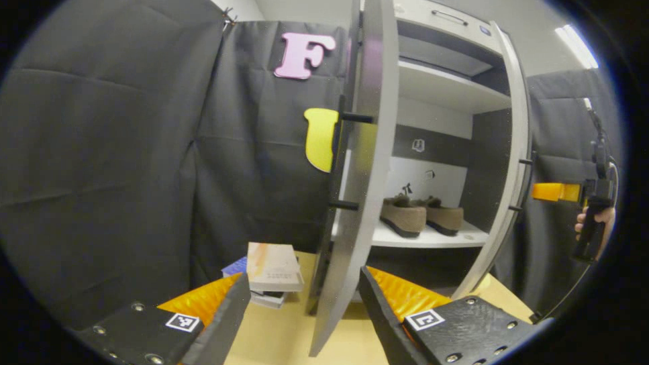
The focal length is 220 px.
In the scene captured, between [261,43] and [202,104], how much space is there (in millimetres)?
519

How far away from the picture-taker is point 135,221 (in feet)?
2.03

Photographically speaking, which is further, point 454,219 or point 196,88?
point 196,88

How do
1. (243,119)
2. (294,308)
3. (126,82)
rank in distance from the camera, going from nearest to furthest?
1. (126,82)
2. (294,308)
3. (243,119)

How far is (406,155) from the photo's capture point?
2.395 feet

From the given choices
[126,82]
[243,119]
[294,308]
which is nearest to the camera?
[126,82]

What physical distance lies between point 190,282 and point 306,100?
4.788ft

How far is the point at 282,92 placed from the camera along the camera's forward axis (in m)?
0.98

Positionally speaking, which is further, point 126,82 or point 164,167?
point 164,167

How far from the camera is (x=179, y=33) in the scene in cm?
56.4

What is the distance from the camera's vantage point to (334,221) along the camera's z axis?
20.35 inches

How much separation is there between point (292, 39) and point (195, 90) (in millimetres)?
634

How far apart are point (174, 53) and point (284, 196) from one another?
965mm

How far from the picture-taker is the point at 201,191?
3.324ft

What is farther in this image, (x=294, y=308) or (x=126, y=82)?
(x=294, y=308)

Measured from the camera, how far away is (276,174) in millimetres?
1040

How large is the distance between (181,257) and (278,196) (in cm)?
68.8

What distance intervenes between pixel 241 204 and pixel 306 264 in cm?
48.7

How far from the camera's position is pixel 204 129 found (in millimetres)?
960

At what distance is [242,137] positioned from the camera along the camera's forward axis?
0.99 meters

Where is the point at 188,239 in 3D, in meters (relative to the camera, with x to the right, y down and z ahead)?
(-0.732, 0.379, 0.969)

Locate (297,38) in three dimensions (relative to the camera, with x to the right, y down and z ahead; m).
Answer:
(-0.124, -0.917, 0.945)

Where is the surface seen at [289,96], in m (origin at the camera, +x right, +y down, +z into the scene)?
(-0.168, -0.491, 0.986)
